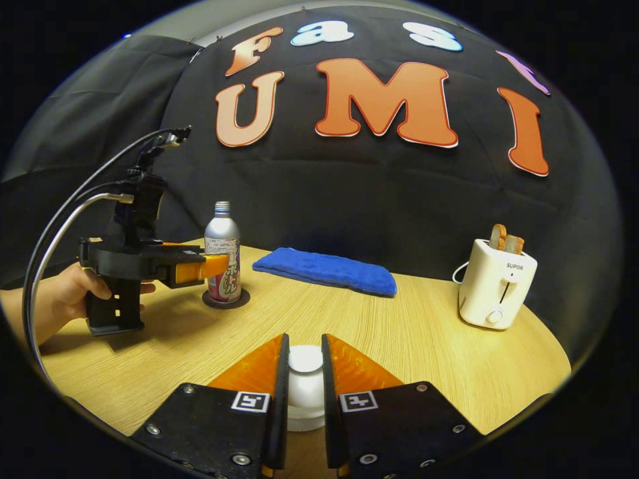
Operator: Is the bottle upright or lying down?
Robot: The bottle is standing upright.
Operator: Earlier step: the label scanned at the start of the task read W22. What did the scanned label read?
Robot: The scanned label read W22.
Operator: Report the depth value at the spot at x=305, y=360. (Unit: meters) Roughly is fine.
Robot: approximately 0.11m
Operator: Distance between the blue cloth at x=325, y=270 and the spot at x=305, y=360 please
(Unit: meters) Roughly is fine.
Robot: approximately 0.45m
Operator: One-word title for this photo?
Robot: Robotics
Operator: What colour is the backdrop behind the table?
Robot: Black
